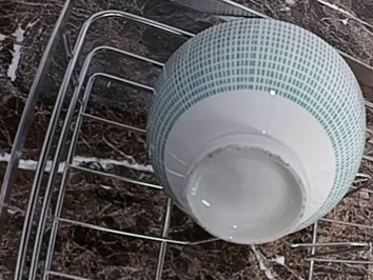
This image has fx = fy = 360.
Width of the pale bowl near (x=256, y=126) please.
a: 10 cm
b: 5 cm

a

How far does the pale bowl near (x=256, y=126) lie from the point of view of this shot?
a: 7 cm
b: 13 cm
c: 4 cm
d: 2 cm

b

